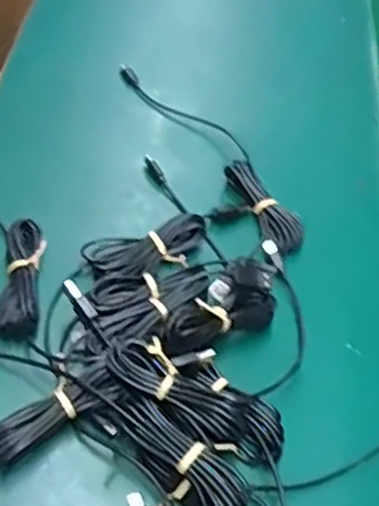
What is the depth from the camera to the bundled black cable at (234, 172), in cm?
57.7
